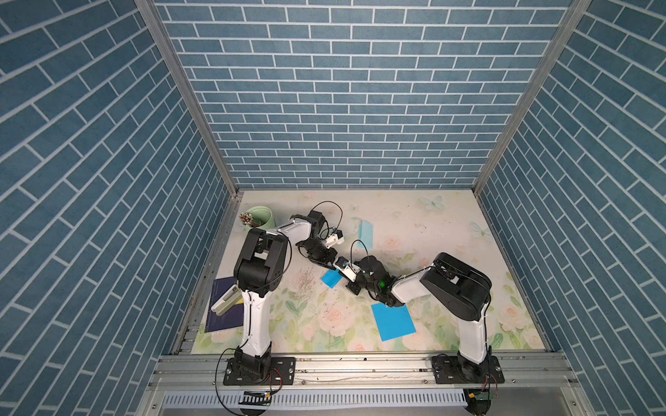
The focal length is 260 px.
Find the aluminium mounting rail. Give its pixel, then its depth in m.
(312, 372), 0.762 m
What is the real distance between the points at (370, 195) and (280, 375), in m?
0.798
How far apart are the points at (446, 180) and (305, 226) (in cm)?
80.2
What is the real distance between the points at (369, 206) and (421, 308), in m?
0.490
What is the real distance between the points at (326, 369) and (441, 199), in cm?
85.7
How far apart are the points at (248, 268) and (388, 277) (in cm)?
41.4
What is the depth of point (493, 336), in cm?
81.8
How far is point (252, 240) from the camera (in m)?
0.581
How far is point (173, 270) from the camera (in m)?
0.828
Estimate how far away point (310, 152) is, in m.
1.102
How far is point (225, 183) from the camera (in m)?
1.207
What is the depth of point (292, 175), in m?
1.208
